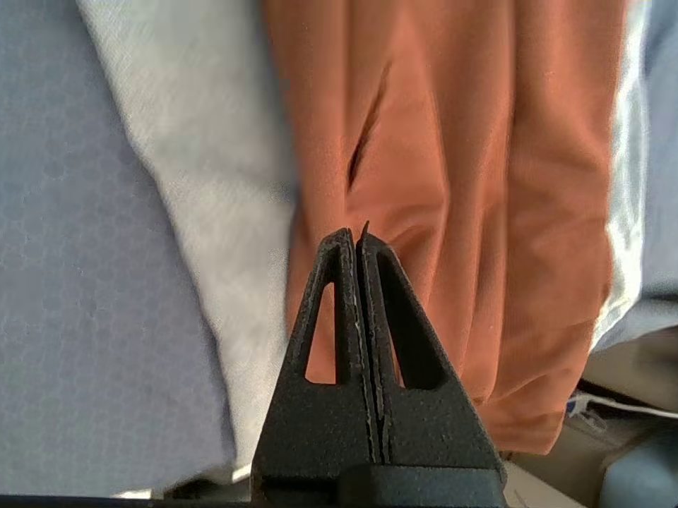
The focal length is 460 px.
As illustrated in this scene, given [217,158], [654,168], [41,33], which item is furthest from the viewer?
[654,168]

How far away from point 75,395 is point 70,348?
0.89 inches

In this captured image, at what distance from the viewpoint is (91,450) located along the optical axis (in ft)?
0.662

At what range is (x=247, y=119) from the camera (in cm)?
20.1

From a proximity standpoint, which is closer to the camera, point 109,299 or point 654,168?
point 109,299

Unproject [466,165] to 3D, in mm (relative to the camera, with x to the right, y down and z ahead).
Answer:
(58, -41, 215)

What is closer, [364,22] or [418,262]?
[364,22]

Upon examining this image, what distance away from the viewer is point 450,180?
216mm

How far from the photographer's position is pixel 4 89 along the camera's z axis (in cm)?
15.5

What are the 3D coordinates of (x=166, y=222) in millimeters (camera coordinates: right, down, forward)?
(-75, -14, 196)

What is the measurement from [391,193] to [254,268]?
0.073m

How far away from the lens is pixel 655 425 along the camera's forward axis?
1.220 m

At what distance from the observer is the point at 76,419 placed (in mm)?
193

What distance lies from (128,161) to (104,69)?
35 millimetres

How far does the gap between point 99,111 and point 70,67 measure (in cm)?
1.8

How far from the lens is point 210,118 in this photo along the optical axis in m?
0.191

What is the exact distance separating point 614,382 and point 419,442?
4.581 feet

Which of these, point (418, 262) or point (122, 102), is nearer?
point (122, 102)

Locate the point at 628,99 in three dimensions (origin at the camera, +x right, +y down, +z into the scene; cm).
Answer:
(24.3, -13.0, 40.0)

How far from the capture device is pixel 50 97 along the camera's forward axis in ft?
0.535

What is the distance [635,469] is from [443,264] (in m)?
1.248

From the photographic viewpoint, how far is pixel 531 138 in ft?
0.795

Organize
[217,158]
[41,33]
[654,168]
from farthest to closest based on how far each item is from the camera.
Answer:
[654,168] > [217,158] > [41,33]
